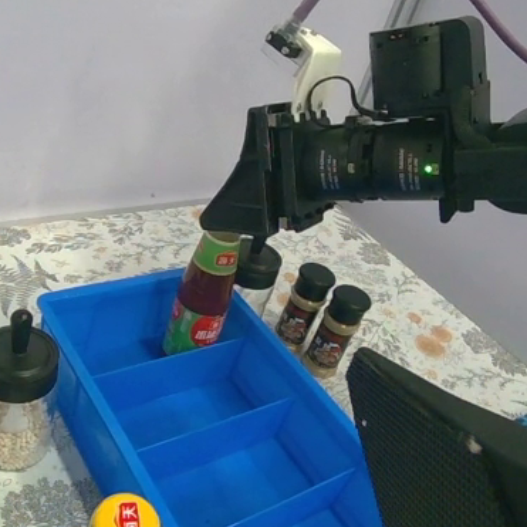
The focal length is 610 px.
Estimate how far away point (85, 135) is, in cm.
78.3
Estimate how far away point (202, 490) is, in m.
0.526
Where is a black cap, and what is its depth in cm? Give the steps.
Position in the image: (20, 350)
Opposite edges: (13, 313), (31, 401)
Span in pixels = √((31 − 13)² + (401 − 313)²) = 90 px
Real span ≈ 6.8 cm
Distance from the camera = focal length × real span ÷ span in pixels = 610 × 6.8 ÷ 90 = 46.1 cm
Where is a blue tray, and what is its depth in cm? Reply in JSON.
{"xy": [209, 428], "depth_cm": 51.7}
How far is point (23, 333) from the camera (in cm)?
44.8
